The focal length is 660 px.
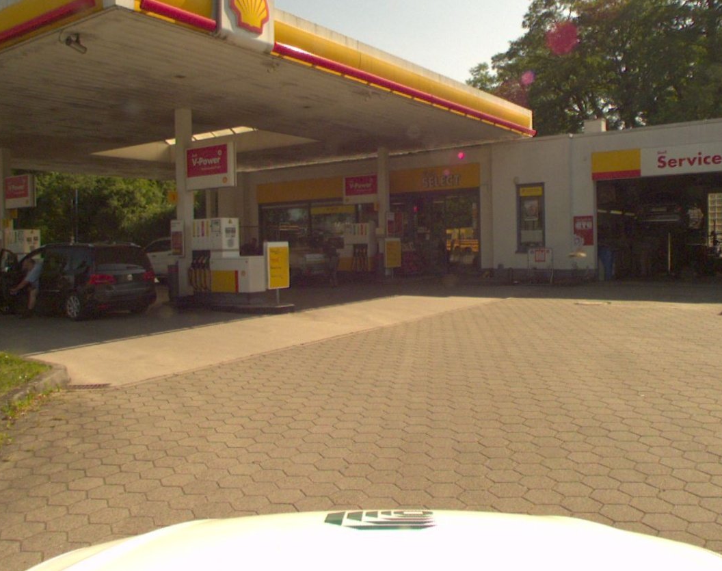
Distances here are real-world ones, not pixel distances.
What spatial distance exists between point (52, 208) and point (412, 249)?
75.6 ft

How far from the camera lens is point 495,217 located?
2174 centimetres

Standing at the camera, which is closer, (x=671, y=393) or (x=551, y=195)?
(x=671, y=393)

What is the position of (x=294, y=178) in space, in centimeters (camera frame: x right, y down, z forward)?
(-272, -435, 2725)

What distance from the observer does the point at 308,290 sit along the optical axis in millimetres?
20080

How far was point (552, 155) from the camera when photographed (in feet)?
67.2

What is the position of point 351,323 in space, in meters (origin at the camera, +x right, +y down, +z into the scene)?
(-0.16, 0.68, 12.52)

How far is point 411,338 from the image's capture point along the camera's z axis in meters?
10.3

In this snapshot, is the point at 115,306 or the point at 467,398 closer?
the point at 467,398

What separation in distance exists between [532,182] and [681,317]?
10.2 m

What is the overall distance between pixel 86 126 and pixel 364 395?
1449cm

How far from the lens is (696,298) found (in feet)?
47.9

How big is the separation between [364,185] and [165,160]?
8165 mm

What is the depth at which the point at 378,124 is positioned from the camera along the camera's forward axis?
18.6m

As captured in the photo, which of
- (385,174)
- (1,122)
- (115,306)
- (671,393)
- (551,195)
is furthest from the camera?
(385,174)

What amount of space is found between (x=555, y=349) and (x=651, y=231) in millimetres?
15374

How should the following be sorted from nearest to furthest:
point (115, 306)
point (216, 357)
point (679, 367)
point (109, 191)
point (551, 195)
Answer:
point (679, 367) → point (216, 357) → point (115, 306) → point (551, 195) → point (109, 191)

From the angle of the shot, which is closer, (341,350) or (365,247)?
(341,350)

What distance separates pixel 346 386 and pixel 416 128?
13399mm

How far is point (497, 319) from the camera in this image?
12.3 meters

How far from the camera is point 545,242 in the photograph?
68.1 feet

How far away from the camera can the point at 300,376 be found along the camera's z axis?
25.9 feet

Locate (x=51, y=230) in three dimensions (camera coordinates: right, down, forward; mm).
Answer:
(-17486, -3137, 37721)
